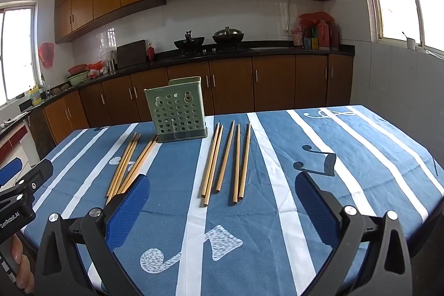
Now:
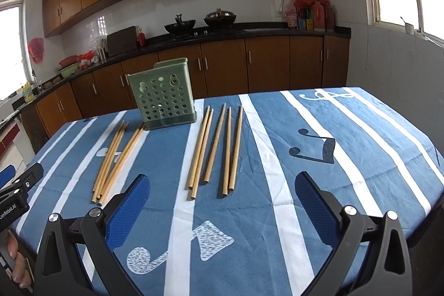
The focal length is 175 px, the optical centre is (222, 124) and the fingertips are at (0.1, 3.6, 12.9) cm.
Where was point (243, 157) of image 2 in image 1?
[252, 170]
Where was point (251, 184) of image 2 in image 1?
[258, 194]
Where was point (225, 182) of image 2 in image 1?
[235, 191]
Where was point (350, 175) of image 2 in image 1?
[349, 186]
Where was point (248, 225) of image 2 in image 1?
[256, 230]
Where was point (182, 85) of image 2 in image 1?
[196, 102]
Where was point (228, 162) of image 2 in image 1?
[237, 173]
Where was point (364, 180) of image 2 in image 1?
[362, 190]
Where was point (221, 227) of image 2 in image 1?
[231, 231]
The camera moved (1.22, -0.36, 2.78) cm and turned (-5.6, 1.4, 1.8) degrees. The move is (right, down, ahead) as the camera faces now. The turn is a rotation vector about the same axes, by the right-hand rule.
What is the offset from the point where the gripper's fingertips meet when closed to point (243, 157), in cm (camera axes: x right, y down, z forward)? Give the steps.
Same point in image 1: (252, 170)
Lens distortion: small
With the camera's turn undone = (252, 170) rotated by (5.6, -1.4, -1.8) degrees = (248, 151)
Disparity in y = 151 - 157 = -6 px, too small to triangulate
Depth by eye ≈ 28.7 cm
Right of the camera = (x - centre x) · depth / focal length = (243 - 222) · 28.7 / 175 = 3.4 cm
Down from the camera = (y - centre y) · depth / focal length = (157 - 124) · 28.7 / 175 = 5.4 cm
From the fingertips = (right, down, depth) - fingertips = (3.4, 5.4, 28.7) - (0.1, 3.6, 12.9) = (3.3, 1.8, 15.8) cm
Would closing now pinch that exact spot? no
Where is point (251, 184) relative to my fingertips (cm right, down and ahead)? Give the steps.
Same point in image 1: (258, 194)
Lens distortion: too large to triangulate
Depth by eye ≈ 23.6 cm
Right of the camera ≈ 4.0 cm
Down from the camera ≈ 8.5 cm
From the fingertips = (right, down, depth) - fingertips = (4.0, 8.5, 23.6) - (0.1, 3.6, 12.9) = (3.9, 4.9, 10.7) cm
Would closing now pinch that exact spot? no
